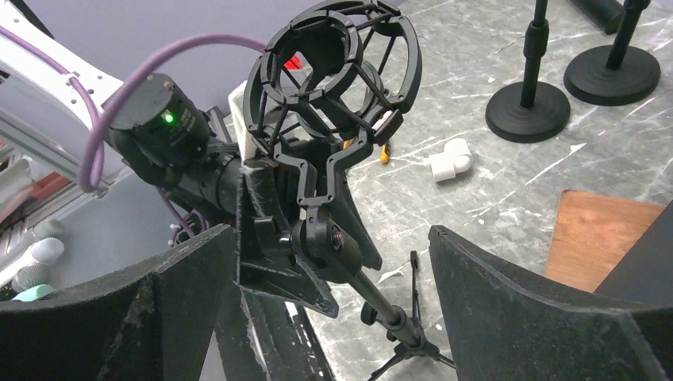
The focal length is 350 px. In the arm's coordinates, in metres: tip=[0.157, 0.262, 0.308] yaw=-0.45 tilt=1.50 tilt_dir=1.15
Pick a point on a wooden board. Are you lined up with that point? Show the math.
Wooden board: at (604, 222)
Where the gripper would land, going straight down: (329, 232)
Error right in the image ≈ 0.215 m
Error up in the image ≈ 0.120 m
Image right, in the arm's axes = (cos(yaw), sin(yaw)) = (cos(-0.45), sin(-0.45)) = (0.900, -0.435)
Image up, in the arm's axes = (-sin(yaw), cos(yaw)) = (0.435, 0.900)
Move = error right × image right + error up × image up = 0.215 × (0.900, -0.435) + 0.120 × (0.435, 0.900) = (0.246, 0.014) m
Target = tip + move = (0.157, 0.262) + (0.246, 0.014) = (0.403, 0.276) m
Length of the move = √(0.246² + 0.014²) = 0.246 m
Lined up (within 0.02 m)? 0.246 ≥ 0.02, so no
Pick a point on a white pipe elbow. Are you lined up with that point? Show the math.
White pipe elbow: at (451, 162)
Where the gripper would land, going straight down: (329, 232)
Error right in the image ≈ 0.071 m
Error up in the image ≈ 0.228 m
Image right, in the arm's axes = (cos(yaw), sin(yaw)) = (cos(-0.45), sin(-0.45)) = (0.900, -0.435)
Image up, in the arm's axes = (-sin(yaw), cos(yaw)) = (0.435, 0.900)
Move = error right × image right + error up × image up = 0.071 × (0.900, -0.435) + 0.228 × (0.435, 0.900) = (0.163, 0.174) m
Target = tip + move = (0.157, 0.262) + (0.163, 0.174) = (0.320, 0.436) m
Length of the move = √(0.163² + 0.174²) = 0.238 m
Lined up (within 0.02 m)? 0.238 ≥ 0.02, so no
